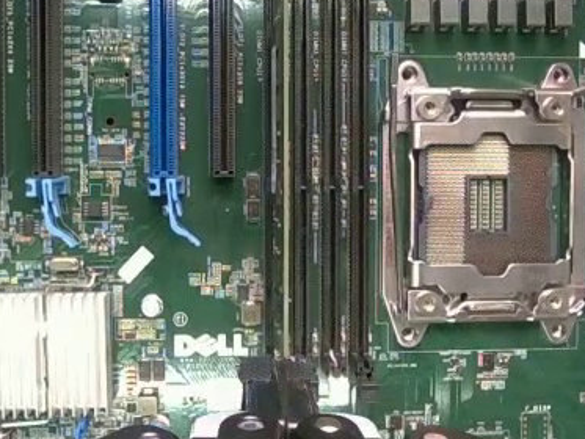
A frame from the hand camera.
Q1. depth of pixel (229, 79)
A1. Maybe 21.4 cm.

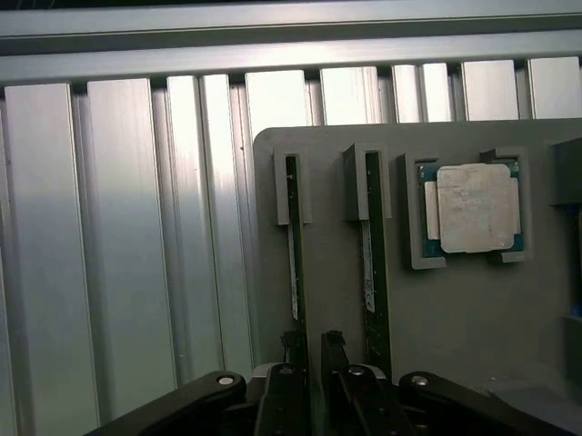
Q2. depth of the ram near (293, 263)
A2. Maybe 17.5 cm.

